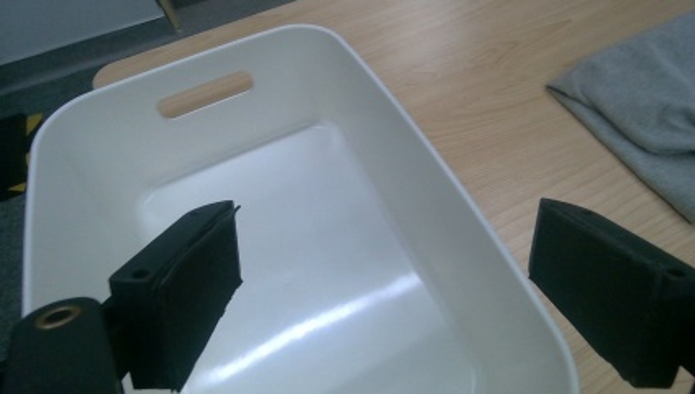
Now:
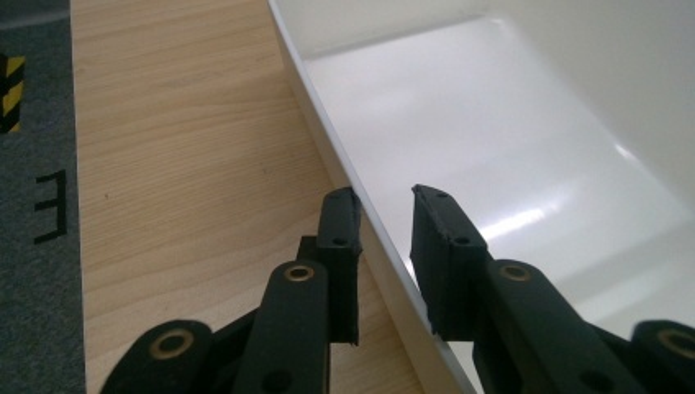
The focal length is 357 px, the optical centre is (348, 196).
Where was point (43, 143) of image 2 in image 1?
hidden
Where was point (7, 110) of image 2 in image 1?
hidden
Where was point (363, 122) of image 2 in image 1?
[352, 221]
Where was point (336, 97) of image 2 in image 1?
[328, 199]
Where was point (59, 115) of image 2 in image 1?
hidden
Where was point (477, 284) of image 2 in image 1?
on the gripper
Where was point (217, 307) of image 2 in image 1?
out of view
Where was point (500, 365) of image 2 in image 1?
on the gripper
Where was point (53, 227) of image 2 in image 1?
hidden
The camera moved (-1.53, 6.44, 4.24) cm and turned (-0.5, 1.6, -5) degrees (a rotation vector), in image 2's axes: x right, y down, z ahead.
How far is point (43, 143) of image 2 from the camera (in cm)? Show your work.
In image 1: hidden, so can't triangulate
Depth by eye ≈ 97.4 cm
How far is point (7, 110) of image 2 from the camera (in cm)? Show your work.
In image 1: hidden, so can't triangulate
Depth by eye ≈ 102.6 cm
